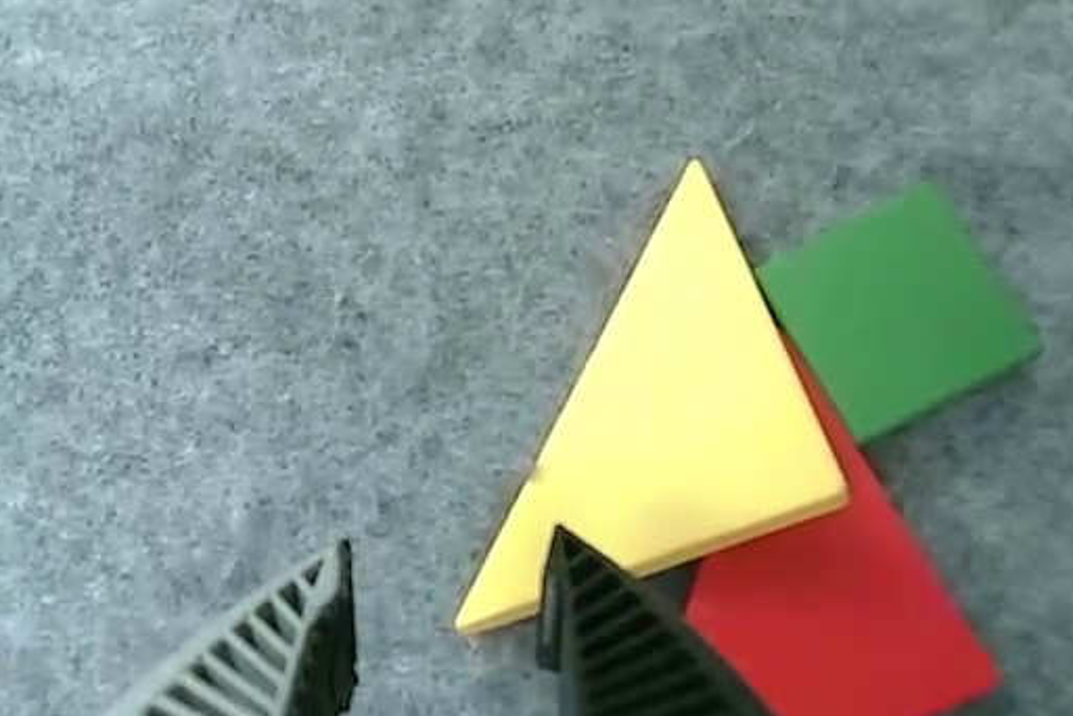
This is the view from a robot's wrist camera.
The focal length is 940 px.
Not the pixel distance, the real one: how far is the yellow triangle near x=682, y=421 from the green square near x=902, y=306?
Straight-line distance, the yellow triangle near x=682, y=421 to the green square near x=902, y=306: 4.3 cm.
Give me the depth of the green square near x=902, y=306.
The distance from the camera to the green square near x=902, y=306 is 16.2 cm.
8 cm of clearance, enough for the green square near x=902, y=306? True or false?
true
